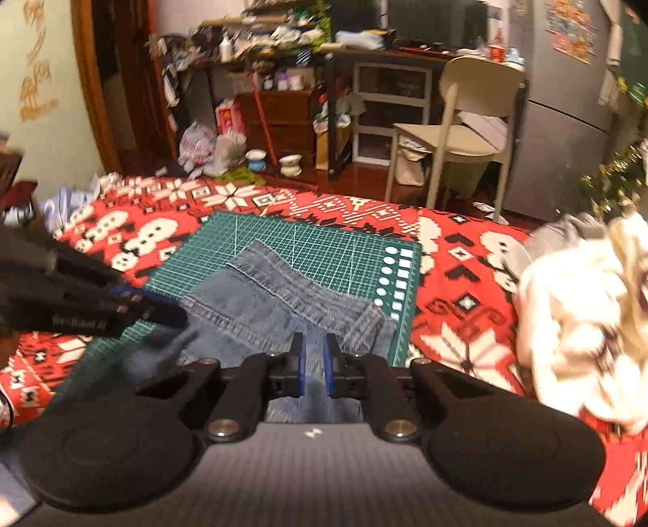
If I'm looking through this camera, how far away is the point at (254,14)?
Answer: 56.9 inches
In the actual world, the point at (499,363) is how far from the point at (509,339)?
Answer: 1.4 inches
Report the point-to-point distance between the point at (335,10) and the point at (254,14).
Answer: 28.7 inches
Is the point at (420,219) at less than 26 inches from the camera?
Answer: yes
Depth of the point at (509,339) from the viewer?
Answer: 9.5 inches
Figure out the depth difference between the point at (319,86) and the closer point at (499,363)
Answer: 51.5 inches
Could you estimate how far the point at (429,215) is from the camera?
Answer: 16.4 inches
